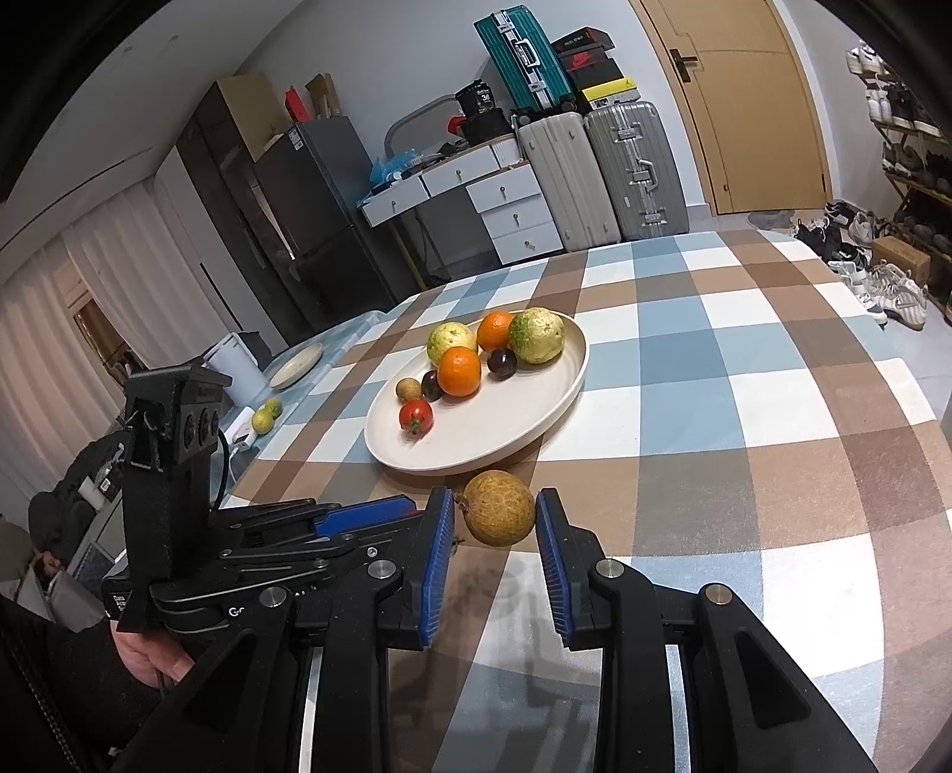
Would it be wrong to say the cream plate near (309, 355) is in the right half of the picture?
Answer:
yes
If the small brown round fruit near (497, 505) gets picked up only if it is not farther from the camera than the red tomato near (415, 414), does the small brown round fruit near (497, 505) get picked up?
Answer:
yes
